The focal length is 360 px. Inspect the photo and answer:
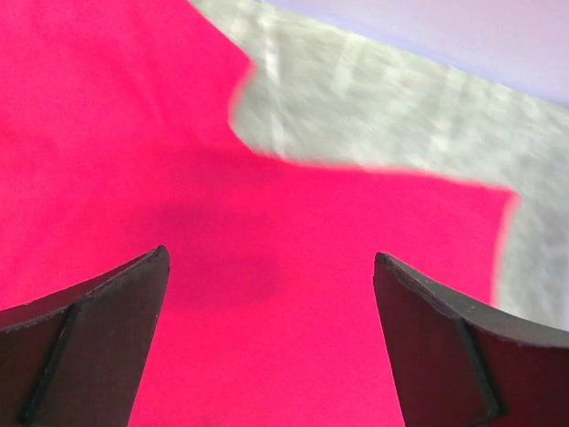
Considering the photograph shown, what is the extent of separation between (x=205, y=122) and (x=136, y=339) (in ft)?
0.61

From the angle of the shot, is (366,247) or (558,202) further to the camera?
(558,202)

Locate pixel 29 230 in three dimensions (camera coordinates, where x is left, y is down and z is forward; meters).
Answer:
(0.158, 0.010, 0.219)

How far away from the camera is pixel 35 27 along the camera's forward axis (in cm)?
21.0

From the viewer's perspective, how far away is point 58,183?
0.738ft

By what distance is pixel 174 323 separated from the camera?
0.27 meters

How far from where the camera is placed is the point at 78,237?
0.763ft

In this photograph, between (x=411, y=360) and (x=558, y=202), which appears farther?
(x=558, y=202)

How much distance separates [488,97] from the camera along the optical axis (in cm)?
44.1

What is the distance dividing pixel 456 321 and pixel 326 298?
0.27 m

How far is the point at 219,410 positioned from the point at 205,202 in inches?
6.83

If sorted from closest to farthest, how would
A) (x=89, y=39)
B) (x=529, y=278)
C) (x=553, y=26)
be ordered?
1. (x=89, y=39)
2. (x=553, y=26)
3. (x=529, y=278)

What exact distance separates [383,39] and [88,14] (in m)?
0.26

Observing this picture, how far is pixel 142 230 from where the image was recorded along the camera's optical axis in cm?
25.3

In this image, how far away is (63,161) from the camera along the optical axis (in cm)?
22.5

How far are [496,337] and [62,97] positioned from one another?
254mm

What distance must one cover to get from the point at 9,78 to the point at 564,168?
0.69 metres

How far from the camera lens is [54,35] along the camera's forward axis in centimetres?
21.5

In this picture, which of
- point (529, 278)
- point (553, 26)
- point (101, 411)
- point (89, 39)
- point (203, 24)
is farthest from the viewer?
point (529, 278)

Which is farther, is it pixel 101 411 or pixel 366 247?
pixel 366 247

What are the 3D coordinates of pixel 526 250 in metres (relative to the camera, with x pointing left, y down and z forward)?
(-0.355, 0.054, 0.517)

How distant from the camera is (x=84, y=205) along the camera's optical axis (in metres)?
0.23

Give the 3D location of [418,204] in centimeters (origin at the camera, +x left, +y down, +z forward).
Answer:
(-14.8, -1.0, 39.2)
